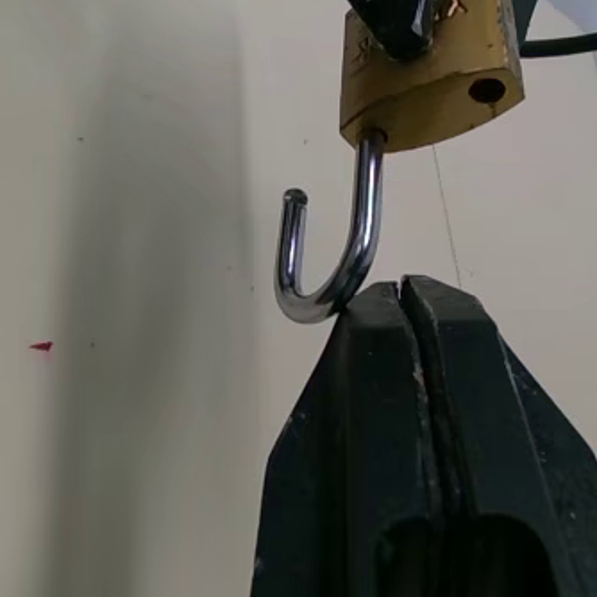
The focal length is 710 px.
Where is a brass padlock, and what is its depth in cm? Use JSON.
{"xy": [433, 99], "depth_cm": 10.8}
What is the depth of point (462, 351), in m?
0.07
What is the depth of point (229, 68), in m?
0.34
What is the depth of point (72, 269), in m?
0.23
